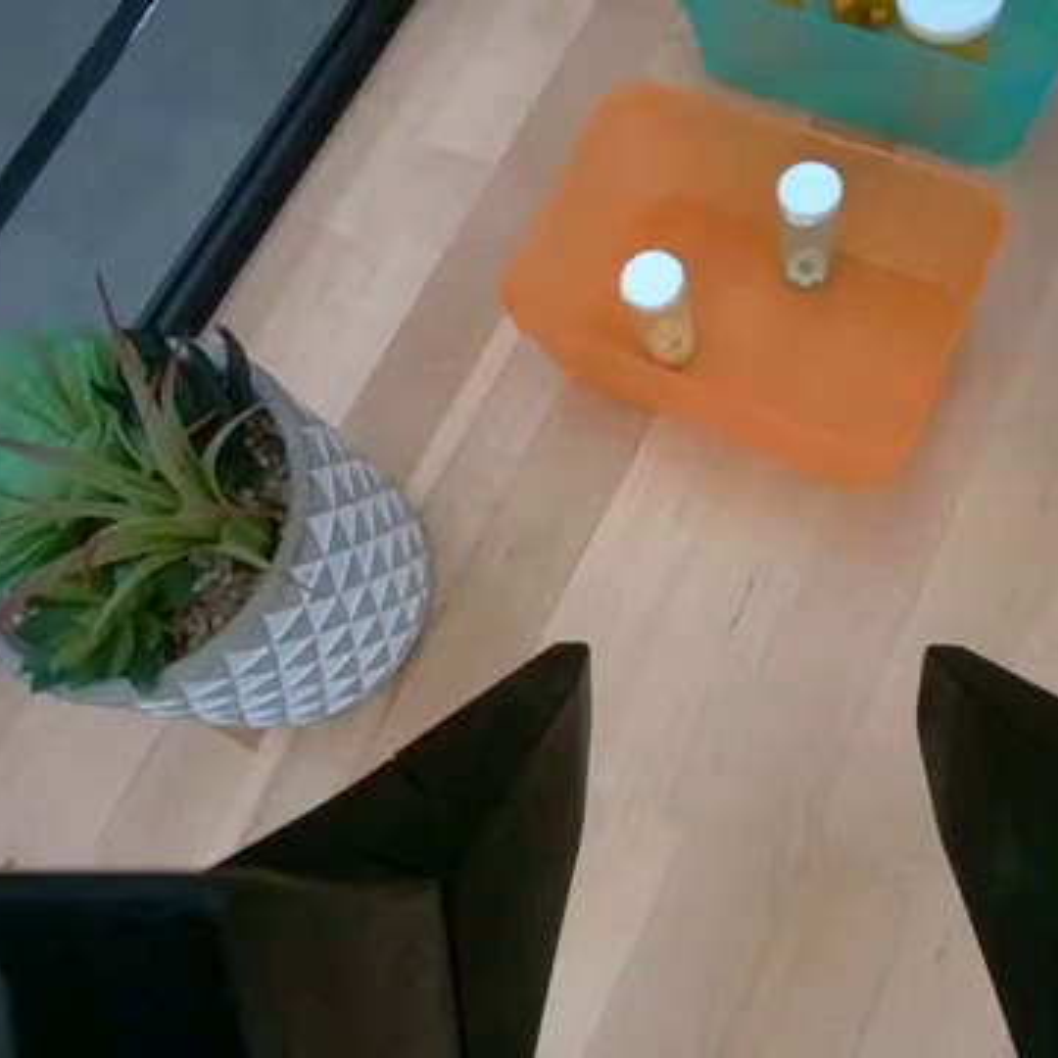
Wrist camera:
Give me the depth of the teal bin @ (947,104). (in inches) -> 17.0 inches
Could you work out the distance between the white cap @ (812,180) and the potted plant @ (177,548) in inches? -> 11.1 inches
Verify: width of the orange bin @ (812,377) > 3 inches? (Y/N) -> Y
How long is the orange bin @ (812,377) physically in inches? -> 7.6 inches
